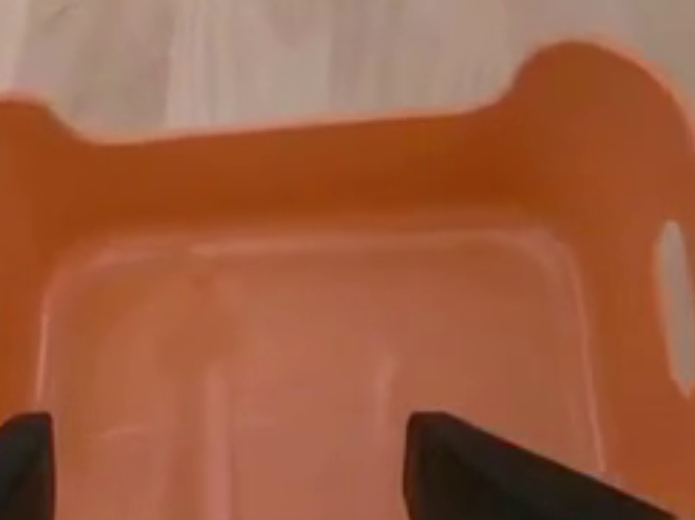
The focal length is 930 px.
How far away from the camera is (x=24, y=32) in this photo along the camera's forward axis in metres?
0.278

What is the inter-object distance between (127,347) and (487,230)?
0.092 metres

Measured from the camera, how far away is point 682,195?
0.183 m

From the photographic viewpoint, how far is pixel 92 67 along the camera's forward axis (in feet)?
0.885

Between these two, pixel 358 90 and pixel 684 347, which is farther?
pixel 358 90

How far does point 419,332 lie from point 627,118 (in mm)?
66

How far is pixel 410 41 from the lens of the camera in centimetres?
26.5

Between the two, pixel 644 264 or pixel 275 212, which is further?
pixel 275 212

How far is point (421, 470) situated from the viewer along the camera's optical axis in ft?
0.343

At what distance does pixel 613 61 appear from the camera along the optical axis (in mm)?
188

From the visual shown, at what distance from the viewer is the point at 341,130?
21.2 centimetres

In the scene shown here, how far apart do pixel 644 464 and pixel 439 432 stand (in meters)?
0.109

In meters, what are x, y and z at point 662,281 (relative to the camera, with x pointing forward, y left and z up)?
(0.194, -0.059, -0.004)

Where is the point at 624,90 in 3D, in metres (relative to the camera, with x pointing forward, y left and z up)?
(0.189, -0.050, 0.031)

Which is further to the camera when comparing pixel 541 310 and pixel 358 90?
pixel 358 90

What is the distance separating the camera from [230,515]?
211mm

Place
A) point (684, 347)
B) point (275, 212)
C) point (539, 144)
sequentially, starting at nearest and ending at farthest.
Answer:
point (684, 347) < point (539, 144) < point (275, 212)

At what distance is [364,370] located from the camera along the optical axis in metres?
0.222

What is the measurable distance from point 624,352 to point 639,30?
94 mm

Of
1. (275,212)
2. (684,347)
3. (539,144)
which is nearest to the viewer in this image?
(684,347)

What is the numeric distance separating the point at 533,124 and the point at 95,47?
0.442 feet

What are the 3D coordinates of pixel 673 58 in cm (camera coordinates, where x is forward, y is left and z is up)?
(25.7, -7.9, 5.0)
